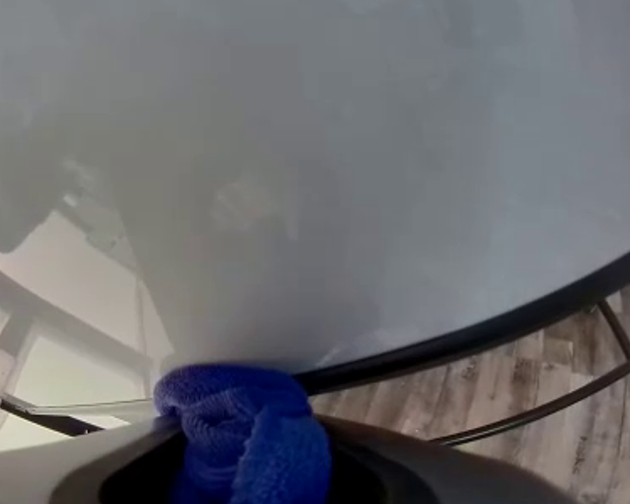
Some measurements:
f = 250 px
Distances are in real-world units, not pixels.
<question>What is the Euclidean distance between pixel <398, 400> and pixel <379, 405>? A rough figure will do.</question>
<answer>Somewhere around 66 millimetres.</answer>
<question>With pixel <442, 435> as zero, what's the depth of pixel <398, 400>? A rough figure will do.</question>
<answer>135 millimetres more distance.</answer>
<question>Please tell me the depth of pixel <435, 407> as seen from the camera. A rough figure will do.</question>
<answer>Depth: 732 millimetres.</answer>
